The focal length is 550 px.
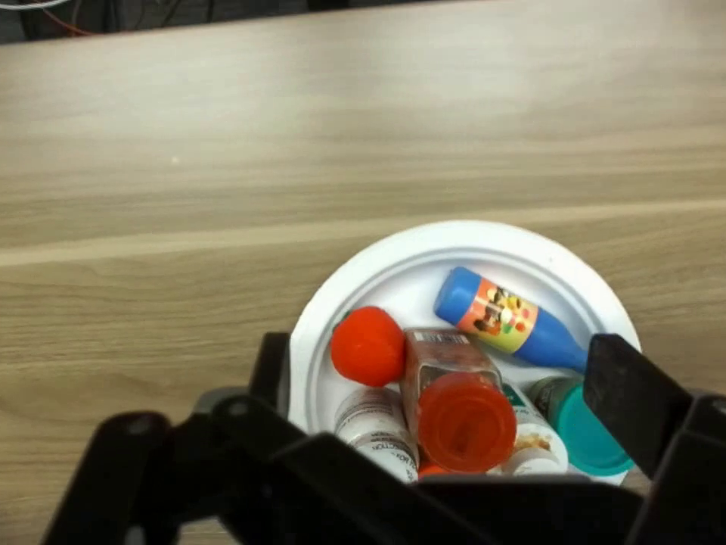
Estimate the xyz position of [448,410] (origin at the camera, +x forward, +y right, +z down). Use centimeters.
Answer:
(24.2, 3.7, 6.0)

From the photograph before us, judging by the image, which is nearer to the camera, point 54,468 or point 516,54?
point 516,54

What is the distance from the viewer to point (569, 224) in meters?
0.339

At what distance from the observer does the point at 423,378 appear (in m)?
0.258

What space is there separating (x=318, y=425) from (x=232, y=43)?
234 millimetres

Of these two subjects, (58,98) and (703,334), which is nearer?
(58,98)

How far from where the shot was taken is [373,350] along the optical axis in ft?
1.029

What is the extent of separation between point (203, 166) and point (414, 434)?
0.198 meters

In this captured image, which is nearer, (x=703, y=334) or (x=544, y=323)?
(x=544, y=323)

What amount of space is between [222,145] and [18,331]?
0.178m

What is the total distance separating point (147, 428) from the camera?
10.4cm

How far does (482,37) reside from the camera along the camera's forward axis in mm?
321

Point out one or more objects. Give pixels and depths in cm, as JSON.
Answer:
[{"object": "bottles", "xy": [373, 414], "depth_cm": 29.0}, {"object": "white plate", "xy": [454, 235], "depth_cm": 32.1}]

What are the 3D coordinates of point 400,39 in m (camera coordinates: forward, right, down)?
(0.321, 0.021, -0.134)

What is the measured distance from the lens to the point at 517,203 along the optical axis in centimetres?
33.6

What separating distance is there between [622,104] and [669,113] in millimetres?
28

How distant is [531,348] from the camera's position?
31.5 cm

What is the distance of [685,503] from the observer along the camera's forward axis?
8.3 centimetres
